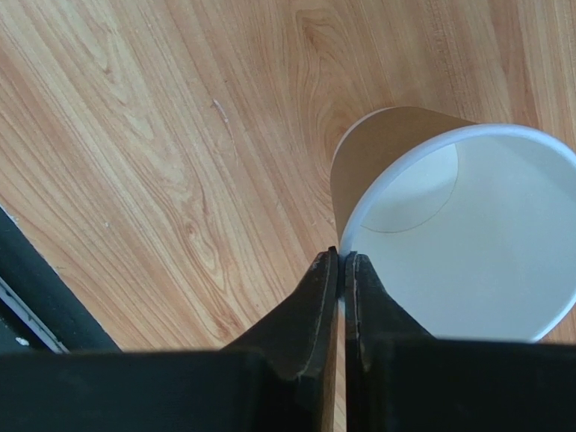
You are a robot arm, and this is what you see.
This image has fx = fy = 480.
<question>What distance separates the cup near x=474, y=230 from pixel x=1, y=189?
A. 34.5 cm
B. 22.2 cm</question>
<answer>B. 22.2 cm</answer>
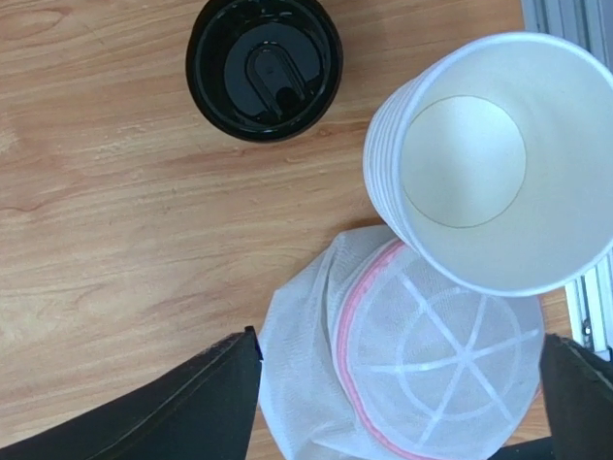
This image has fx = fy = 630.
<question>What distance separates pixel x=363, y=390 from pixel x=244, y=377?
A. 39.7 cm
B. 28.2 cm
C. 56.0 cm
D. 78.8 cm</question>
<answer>B. 28.2 cm</answer>
